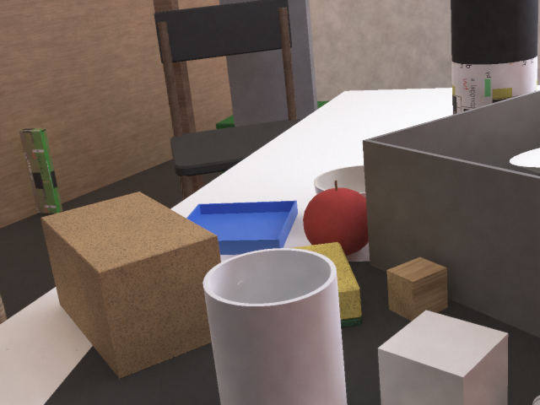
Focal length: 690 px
the mug at (x=276, y=334) depth:
37.1 centimetres
camera depth of the block at (x=417, y=288):
53.2 centimetres
estimated depth of the tray at (x=247, y=224):
77.7 centimetres
the point at (x=538, y=209) distance from viewpoint:
47.2 centimetres
more remote of the point at (x=236, y=149) and the point at (x=89, y=255):
the point at (x=236, y=149)
the point at (x=488, y=173) observed depth:
50.0 centimetres
camera-to-box at (x=132, y=278) distance:
49.3 centimetres
camera range to the point at (x=129, y=24):
347.1 centimetres
